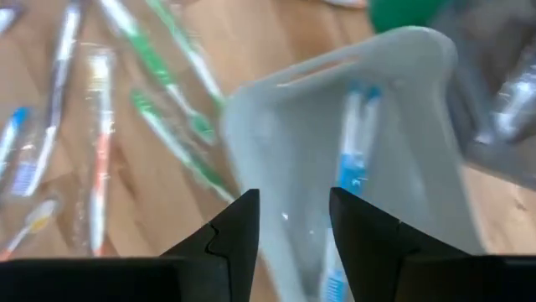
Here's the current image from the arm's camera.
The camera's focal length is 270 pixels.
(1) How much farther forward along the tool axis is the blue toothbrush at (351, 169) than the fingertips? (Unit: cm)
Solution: About 9.7cm along the axis.
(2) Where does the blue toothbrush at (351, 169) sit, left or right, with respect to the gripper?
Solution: right
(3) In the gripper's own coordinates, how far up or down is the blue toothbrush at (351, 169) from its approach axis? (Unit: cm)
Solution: Move 3.2cm down.
